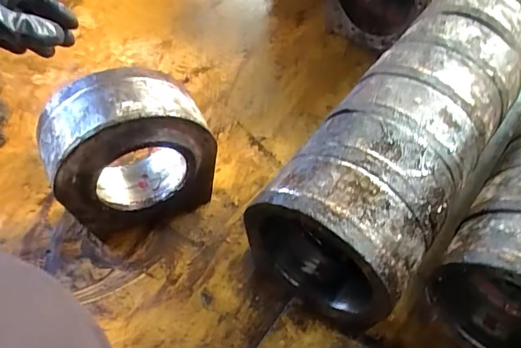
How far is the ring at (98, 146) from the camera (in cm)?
65.5
